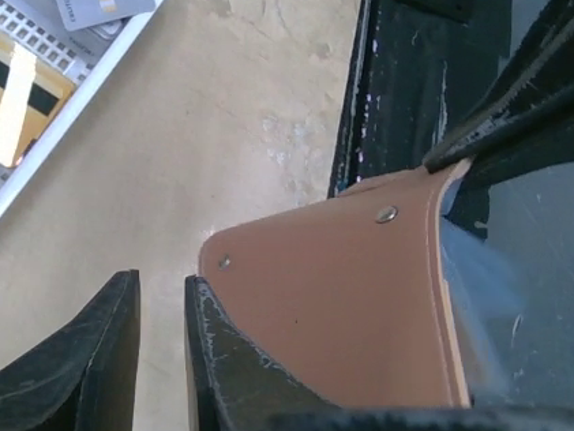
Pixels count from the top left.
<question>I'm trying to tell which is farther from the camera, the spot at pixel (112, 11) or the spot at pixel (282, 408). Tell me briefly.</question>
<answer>The spot at pixel (112, 11) is farther.</answer>
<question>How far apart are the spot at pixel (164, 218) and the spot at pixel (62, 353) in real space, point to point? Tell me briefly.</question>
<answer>It's about 267mm.</answer>
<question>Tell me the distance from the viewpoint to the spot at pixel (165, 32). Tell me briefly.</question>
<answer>374mm.</answer>
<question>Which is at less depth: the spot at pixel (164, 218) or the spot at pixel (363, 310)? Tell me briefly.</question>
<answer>Should be the spot at pixel (363, 310).</answer>
